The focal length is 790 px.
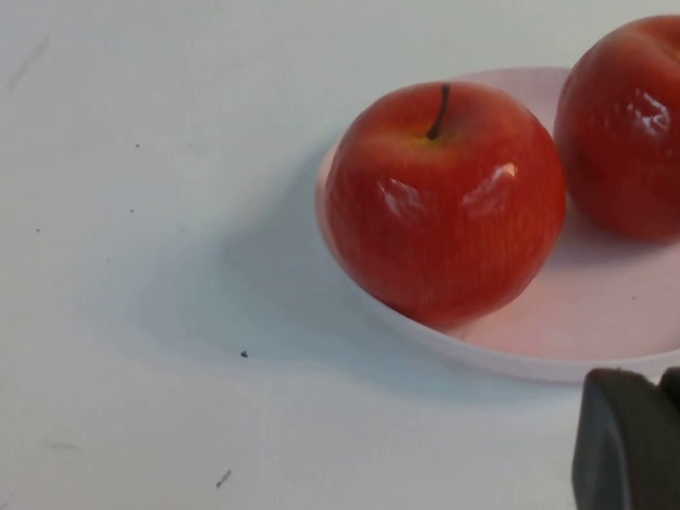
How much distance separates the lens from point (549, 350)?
0.911ft

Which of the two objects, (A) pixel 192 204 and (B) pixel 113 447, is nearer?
(B) pixel 113 447

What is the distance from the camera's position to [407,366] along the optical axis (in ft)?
0.91

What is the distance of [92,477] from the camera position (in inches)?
10.02

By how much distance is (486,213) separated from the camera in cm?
23.9

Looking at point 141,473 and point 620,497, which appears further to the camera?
point 141,473

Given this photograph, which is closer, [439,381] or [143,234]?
[439,381]

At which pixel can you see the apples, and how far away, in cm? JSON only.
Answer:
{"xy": [445, 201], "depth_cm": 23.7}

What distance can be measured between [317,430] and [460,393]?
0.05 metres

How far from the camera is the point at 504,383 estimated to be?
27.0cm

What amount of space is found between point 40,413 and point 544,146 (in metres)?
0.19

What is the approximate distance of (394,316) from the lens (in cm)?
27.1

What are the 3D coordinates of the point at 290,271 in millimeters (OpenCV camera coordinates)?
(-20, 7, 319)

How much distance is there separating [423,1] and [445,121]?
0.26m

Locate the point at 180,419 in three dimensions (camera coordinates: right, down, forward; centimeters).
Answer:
(-5.4, 5.6, 26.9)

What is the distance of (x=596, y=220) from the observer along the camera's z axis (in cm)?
29.9

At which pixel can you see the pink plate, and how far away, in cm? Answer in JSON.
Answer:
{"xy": [634, 309], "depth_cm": 28.7}

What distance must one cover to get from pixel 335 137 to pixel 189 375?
153 mm

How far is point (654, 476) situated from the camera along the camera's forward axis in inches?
3.15
